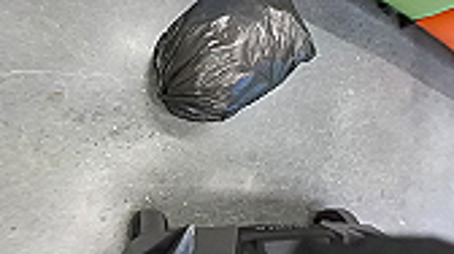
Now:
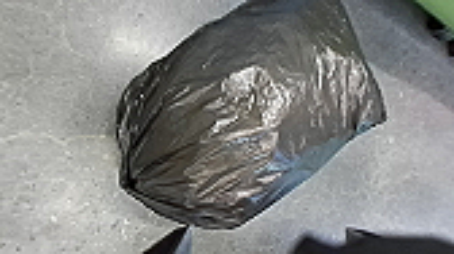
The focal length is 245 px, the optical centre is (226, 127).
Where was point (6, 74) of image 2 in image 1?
[86, 37]
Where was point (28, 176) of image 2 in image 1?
[99, 100]
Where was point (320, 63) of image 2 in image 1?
[265, 14]
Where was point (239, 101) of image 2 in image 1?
[219, 32]
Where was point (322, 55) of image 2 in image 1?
[265, 9]
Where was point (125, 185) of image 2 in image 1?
[161, 94]
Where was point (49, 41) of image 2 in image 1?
[109, 18]
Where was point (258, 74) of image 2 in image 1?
[230, 19]
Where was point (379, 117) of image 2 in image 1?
[309, 50]
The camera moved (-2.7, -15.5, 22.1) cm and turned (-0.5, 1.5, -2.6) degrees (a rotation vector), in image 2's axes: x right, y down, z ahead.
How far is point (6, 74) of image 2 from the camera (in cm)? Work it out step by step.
Match in image 1: (86, 37)
Lens distortion: small
Corrected for the turn = (86, 37) rotated by (0.5, -1.5, 2.6) degrees = (81, 27)
Disparity in x = 81 - 6 = 75 px
Pixels from centre = 81 - 226 = -145 px
Depth = (focal length · move right - pixels from centre · move ahead) / disparity = (245 · (-2.7) - (-145) · 22.1) / 75 = (-661.5 - (-3204.5)) / 75 = 2543 / 75 = 33.9 cm
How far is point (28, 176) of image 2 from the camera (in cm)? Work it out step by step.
Match in image 1: (99, 100)
Lens distortion: small
Corrected for the turn = (99, 100) rotated by (0.5, -1.5, 2.6) degrees = (92, 91)
Disparity in y = 91 - 176 = -85 px
Pixels from centre = 91 - 127 = -36 px
Depth = (focal length · move down - pixels from centre · move ahead) / disparity = (245 · (-15.5) - (-36) · 22.1) / (-85) = (-3797.5 - (-795.6)) / (-85) = -3001.9 / (-85) = 35.3 cm
